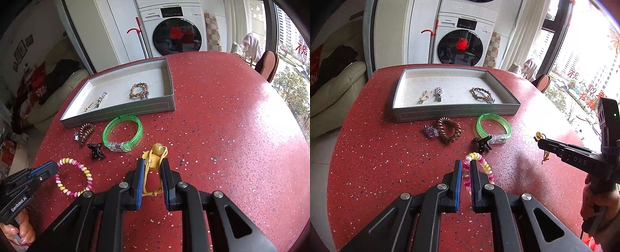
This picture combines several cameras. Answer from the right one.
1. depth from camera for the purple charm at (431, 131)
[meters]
0.197
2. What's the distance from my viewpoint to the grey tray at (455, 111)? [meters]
0.231
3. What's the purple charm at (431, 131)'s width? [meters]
0.020
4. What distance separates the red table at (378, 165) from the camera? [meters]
0.147
